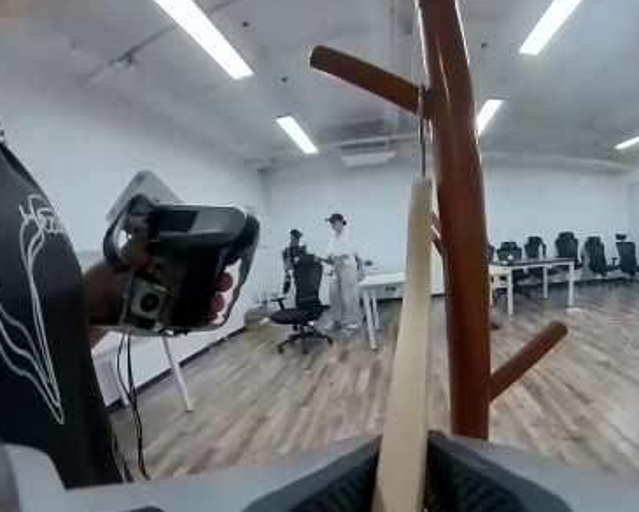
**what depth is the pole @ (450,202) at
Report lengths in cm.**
14.7 centimeters

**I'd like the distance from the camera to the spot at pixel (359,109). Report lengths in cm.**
396.9 centimeters

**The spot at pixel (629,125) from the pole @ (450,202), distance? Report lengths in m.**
6.739 meters

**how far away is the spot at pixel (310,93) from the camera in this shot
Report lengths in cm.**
354.4 centimeters

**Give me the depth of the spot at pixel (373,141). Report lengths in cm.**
434.6 centimeters

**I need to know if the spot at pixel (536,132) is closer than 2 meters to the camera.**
nope

